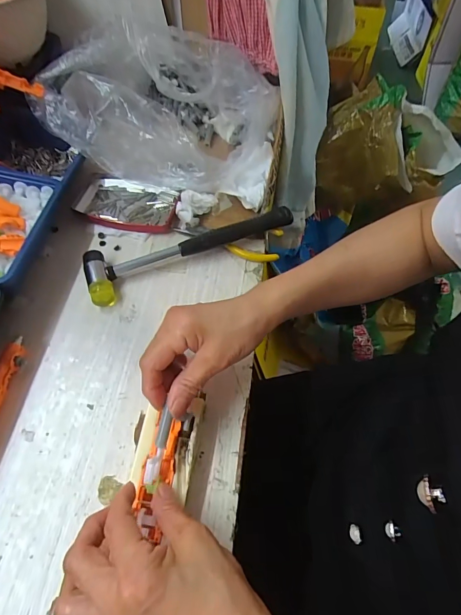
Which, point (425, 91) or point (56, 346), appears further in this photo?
point (425, 91)

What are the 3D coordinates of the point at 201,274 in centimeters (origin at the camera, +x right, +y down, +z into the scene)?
(-3.1, -3.6, 40.5)

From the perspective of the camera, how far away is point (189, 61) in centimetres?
48.7

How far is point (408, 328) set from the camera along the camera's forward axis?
85.7 centimetres

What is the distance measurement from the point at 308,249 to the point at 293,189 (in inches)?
20.04

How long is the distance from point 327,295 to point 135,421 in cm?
19.9

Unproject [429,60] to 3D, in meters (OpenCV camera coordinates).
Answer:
(0.896, -1.109, 1.650)

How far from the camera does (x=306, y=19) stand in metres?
0.374

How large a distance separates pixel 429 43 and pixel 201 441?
210.8cm

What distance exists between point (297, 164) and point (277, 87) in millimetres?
123

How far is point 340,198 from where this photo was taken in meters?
0.883

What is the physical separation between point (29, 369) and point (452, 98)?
1.902m

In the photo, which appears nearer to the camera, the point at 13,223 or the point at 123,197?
the point at 13,223

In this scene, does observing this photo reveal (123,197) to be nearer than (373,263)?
No

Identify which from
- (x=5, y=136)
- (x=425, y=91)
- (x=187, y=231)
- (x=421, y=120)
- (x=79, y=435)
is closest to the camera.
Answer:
(x=79, y=435)

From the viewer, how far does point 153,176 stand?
1.491ft

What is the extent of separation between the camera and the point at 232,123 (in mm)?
513

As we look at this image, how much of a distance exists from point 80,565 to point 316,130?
1.569 feet

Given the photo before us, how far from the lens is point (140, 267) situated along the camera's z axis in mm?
400

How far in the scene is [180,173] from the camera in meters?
0.441

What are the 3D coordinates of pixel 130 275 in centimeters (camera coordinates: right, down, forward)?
(-10.8, -3.5, 40.1)

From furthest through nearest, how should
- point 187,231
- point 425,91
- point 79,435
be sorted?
point 425,91 → point 187,231 → point 79,435

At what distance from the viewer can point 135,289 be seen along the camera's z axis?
39.6 cm
